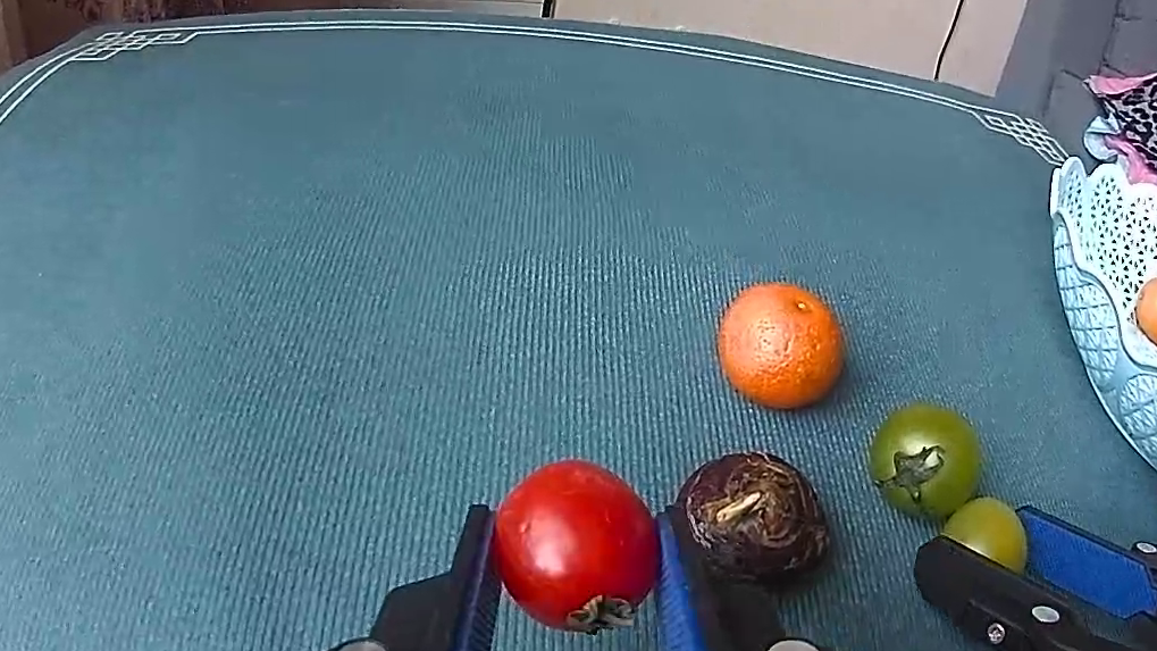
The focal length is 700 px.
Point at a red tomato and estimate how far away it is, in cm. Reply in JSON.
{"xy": [576, 544], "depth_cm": 10.4}
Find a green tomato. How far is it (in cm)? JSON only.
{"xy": [922, 452], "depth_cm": 17.8}
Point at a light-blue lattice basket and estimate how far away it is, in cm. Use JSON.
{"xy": [1118, 236], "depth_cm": 28.9}
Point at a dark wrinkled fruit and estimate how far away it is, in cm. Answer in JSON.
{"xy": [752, 509], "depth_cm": 16.3}
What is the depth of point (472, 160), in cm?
29.1
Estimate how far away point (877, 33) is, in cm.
134.4
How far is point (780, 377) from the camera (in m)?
0.201
